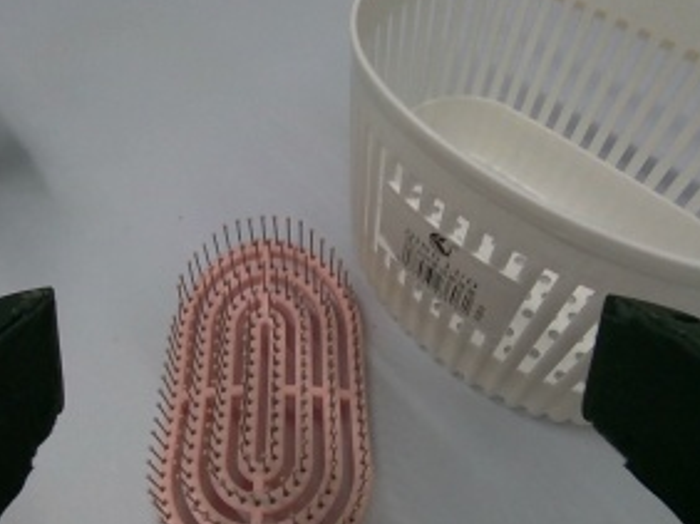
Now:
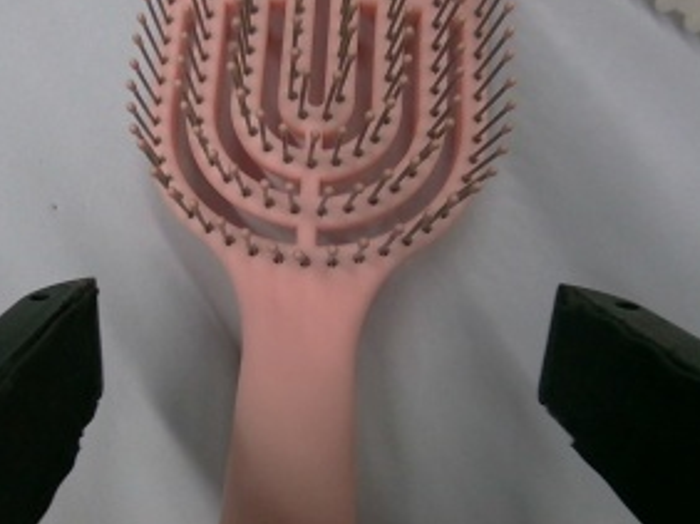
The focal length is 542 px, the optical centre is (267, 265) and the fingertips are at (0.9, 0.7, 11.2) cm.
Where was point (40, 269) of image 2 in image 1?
out of view
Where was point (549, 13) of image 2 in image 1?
[405, 386]
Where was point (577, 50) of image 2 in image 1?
[425, 410]
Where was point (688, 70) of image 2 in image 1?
[497, 419]
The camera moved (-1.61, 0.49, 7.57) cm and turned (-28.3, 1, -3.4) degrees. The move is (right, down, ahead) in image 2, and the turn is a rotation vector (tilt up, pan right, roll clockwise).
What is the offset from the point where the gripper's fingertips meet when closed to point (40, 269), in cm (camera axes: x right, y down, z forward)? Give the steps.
Match in image 1: out of view, so can't triangulate
Depth ≈ 11.9 cm
Right of the camera = (x − centre x) × depth / focal length = (40 − 267) × 11.9 / 542 = -5.0 cm
Down from the camera = (y − centre y) × depth / focal length = (269 − 265) × 11.9 / 542 = 0.1 cm
Offset = (right, down, depth) − fingertips = (-5.0, 0.1, 11.9) − (0.9, 0.7, 11.2) = (-5.9, -0.6, 0.7) cm
Would closing now pinch that exact spot? no
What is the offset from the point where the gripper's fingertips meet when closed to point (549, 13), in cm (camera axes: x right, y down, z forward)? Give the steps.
Match in image 1: (405, 386)
Lens distortion: small
Corrected for the turn = (405, 386) rotated by (28.3, -1, 3.4) degrees = (397, 121)
Disparity in x = 397 − 549 = -152 px
Pixels from centre = 397 − 267 = 130 px
Depth = (focal length × move right − pixels from centre × move ahead) / disparity = (542 × (-1.61) − 130 × 7.57) / (-152) = (-872.62 − 984.1) / (-152) = -1856.72 / (-152) = 12.2 cm
Right of the camera = (x − centre x) × depth / focal length = (549 − 267) × 12.2 / 542 = 6.3 cm
Down from the camera = (y − centre y) × depth / focal length = (13 − 265) × 12.2 / 542 = -5.7 cm
Offset = (right, down, depth) − fingertips = (6.3, -5.7, 12.2) − (0.9, 0.7, 11.2) = (5.4, -6.4, 1.0) cm
Would closing now pinch that exact spot? no
